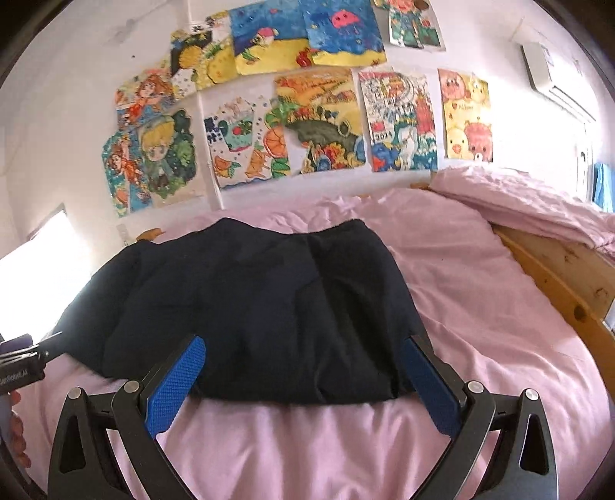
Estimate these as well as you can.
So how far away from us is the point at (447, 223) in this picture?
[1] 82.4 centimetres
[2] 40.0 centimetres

[2]

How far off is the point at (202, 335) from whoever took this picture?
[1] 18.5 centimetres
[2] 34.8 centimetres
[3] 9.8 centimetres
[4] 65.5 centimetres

[1]

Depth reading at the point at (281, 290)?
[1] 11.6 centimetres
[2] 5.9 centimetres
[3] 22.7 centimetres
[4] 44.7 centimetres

[3]

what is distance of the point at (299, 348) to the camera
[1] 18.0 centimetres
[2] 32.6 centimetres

[1]

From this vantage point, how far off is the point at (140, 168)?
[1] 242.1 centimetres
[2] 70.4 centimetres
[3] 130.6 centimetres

[2]

